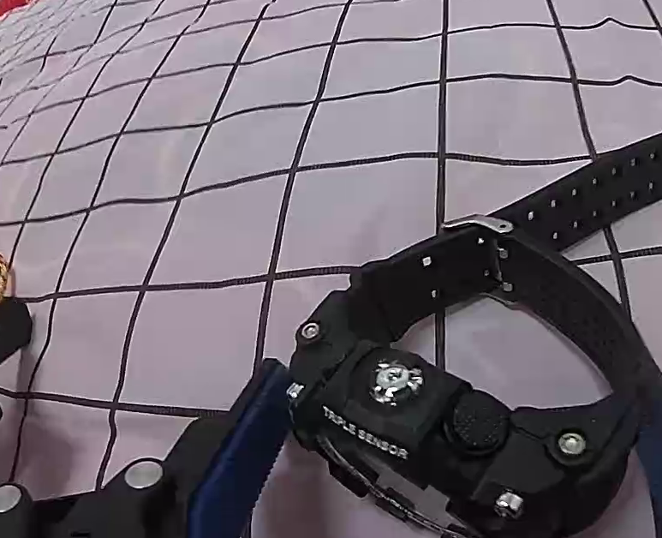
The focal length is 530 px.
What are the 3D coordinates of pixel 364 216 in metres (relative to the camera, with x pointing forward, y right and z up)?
(0.149, 0.009, 0.015)

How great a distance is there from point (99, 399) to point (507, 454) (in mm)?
124

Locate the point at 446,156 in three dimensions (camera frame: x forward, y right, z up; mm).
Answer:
(154, 34, 34)

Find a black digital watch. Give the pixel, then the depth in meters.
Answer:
(474,414), 0.067 meters

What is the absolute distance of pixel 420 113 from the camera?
16.9 cm

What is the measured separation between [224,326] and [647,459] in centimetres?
10.9

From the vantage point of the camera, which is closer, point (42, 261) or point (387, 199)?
point (387, 199)

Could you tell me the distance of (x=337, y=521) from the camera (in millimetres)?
110

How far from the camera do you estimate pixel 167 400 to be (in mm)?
137

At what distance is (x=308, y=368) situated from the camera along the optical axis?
9.1 cm

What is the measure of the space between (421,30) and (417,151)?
0.252 ft

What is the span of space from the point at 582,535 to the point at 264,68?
0.674ft

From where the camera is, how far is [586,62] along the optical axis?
6.49 inches

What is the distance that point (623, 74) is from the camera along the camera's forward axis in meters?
0.157

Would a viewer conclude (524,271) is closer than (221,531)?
No

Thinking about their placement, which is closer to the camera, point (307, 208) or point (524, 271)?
point (524, 271)

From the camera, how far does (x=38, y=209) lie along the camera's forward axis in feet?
0.690

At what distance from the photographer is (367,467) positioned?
3.25 inches
